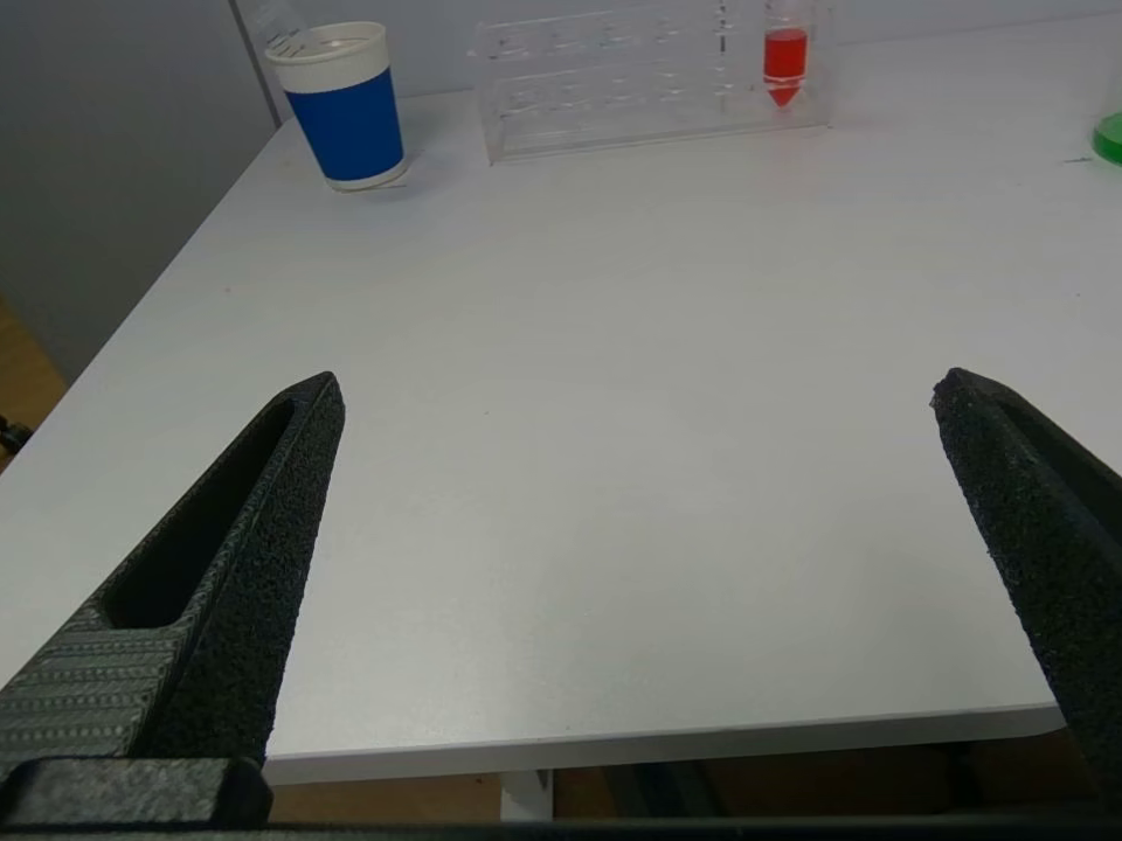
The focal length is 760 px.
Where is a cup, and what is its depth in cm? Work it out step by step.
Position in the image: (337, 74)
Edges: (296, 114), (394, 99)
Size in pixels = sqrt((394 - 296)^2 + (114 - 99)^2) = 99 px
Physical size: about 6.6 cm
Depth = focal length * physical size / size in pixels = 760 * 6.6 / 99 = 50.7 cm
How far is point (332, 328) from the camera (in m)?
0.399
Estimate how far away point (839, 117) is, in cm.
53.0
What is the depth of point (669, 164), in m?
0.503
